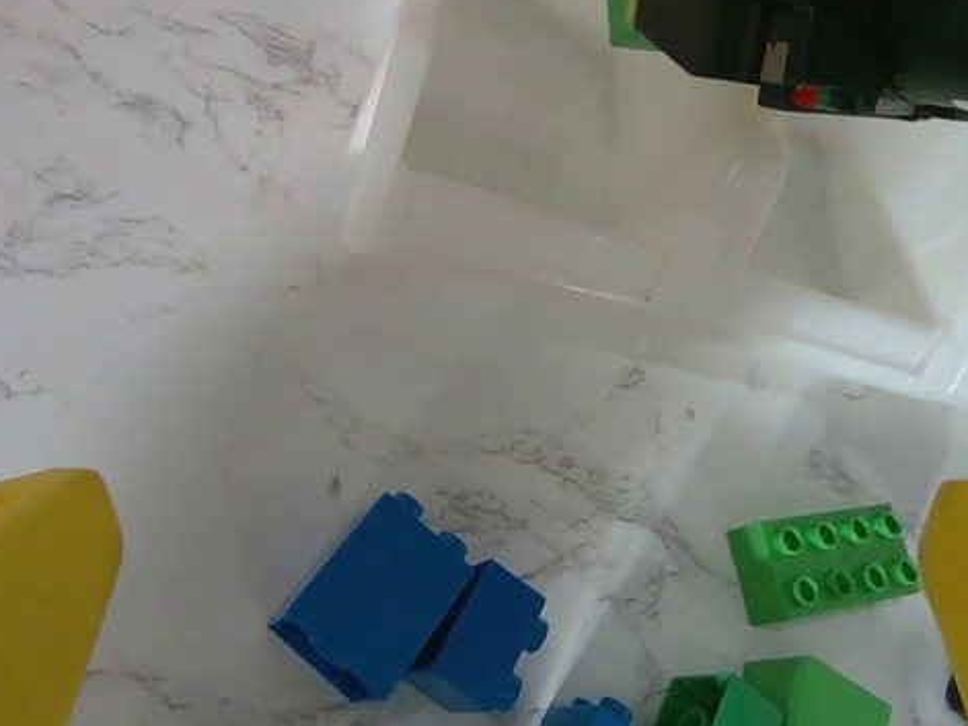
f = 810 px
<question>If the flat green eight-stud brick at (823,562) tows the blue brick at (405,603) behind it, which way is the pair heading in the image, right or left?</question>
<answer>Right</answer>
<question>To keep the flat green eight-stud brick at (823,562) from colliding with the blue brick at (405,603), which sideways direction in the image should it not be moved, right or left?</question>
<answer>Left</answer>
